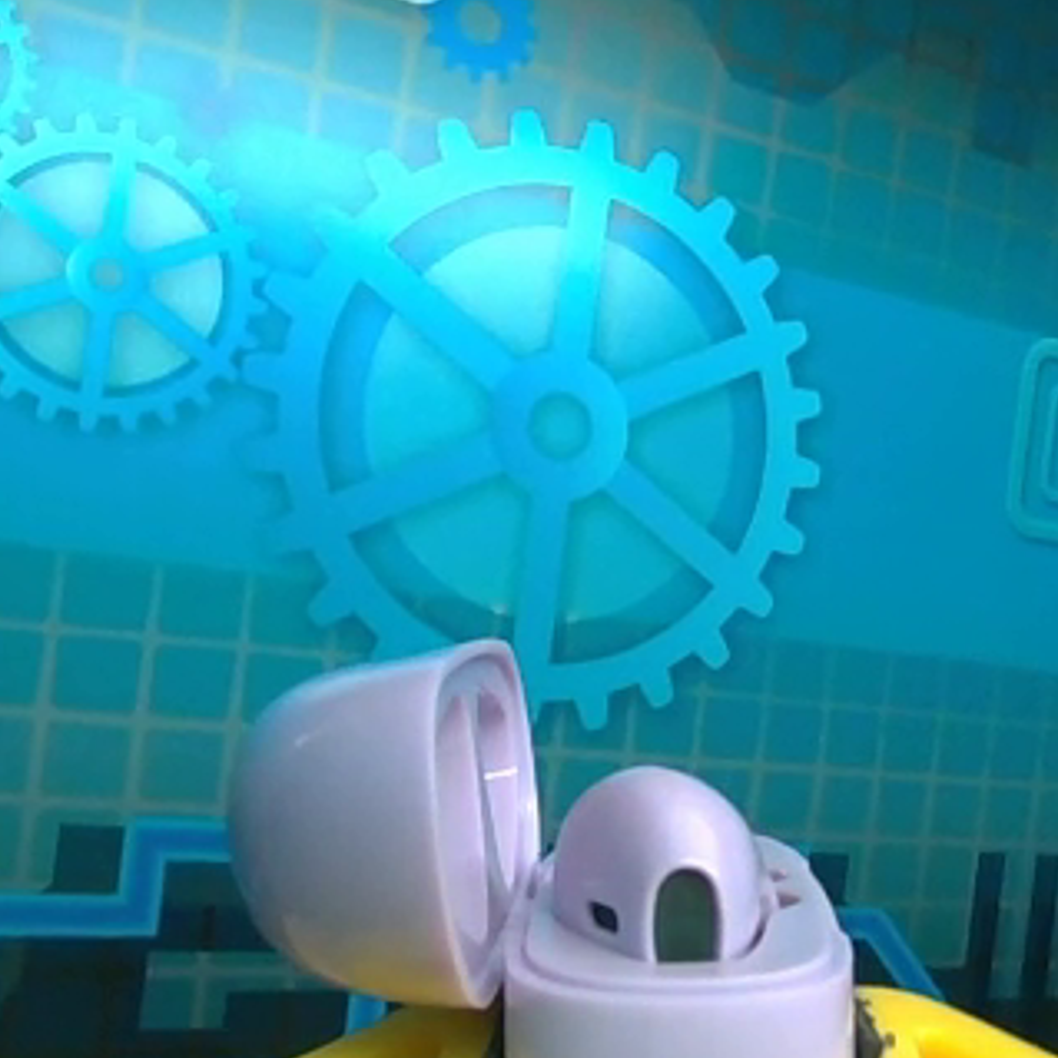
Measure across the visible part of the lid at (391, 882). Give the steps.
Physical size ≈ 1.9 cm
Edges: (368, 667), (405, 1000)
Size in the image = √((405 - 368)² + (1000 - 667)²) = 335 px
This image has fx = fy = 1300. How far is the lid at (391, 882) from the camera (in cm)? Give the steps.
Distance from the camera = focal length × physical size / size in the image = 1300 × 1.9 / 335 = 7.4 cm
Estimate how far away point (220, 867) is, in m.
0.56
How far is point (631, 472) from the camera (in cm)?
63.3
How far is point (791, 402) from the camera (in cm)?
67.1
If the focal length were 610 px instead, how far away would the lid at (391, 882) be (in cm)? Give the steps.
Distance from the camera = focal length × physical size / size in the image = 610 × 1.9 / 335 = 3.5 cm
